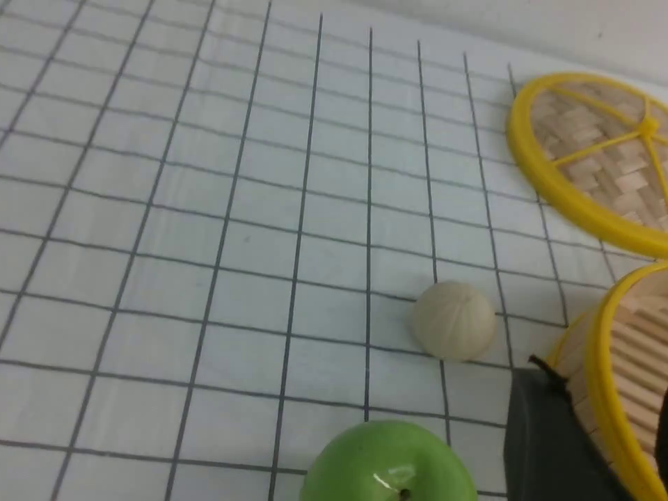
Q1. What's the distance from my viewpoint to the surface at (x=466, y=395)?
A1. 37.4 cm.

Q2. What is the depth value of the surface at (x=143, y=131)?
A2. 45.2 cm.

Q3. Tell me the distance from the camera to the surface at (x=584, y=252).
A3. 48.6 cm.

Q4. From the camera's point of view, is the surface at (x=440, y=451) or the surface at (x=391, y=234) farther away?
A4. The surface at (x=391, y=234).

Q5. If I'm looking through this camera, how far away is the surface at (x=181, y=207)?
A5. 41.5 cm.

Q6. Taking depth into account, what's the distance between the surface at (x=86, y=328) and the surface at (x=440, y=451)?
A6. 19.8 cm.

